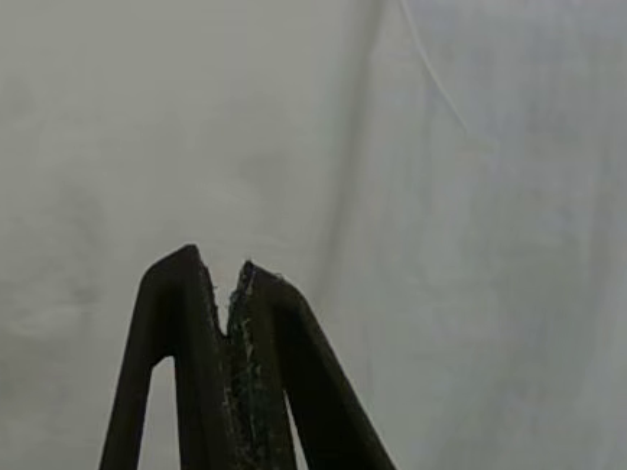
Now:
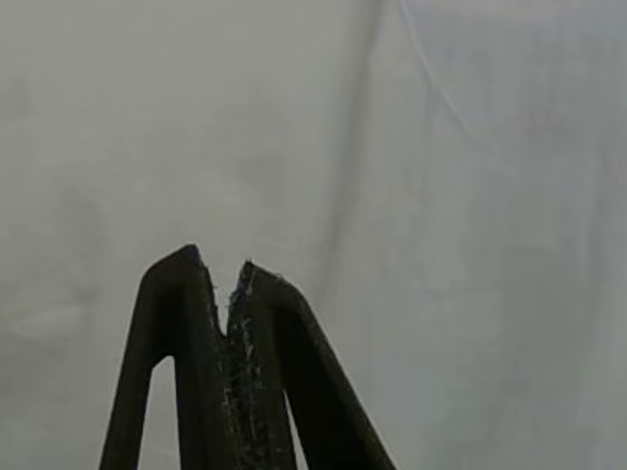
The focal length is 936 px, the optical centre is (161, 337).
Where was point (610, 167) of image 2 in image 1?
[611, 165]
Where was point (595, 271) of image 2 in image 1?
[596, 270]
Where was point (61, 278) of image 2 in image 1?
[60, 277]
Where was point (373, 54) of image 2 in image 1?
[373, 51]
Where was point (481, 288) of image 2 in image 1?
[481, 288]
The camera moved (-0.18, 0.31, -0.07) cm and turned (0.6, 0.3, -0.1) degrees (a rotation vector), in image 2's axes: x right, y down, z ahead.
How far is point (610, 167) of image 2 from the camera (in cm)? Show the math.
Same point in image 1: (611, 165)
Lens distortion: small
Without the rotation = (611, 165) rotated by (-0.6, -0.3, 0.1) degrees = (604, 176)
Parallax in y = 176 - 167 = 9 px, too small to triangulate
Estimated depth ≈ 28.4 cm
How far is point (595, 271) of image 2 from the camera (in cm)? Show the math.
Same point in image 1: (596, 270)
Lens distortion: small
Without the rotation = (596, 270) rotated by (-0.6, -0.3, 0.1) degrees = (590, 281)
Parallax in y = 281 - 271 = 10 px
Pixels from centre = 281 - 337 = -56 px
Depth = (focal length · move down - pixels from centre · move ahead) / parallax = (936 · 0.31 - (-56) · (-0.07)) / 10 = (290.16 - 3.92) / 10 = 286.24 / 10 = 28.6 cm
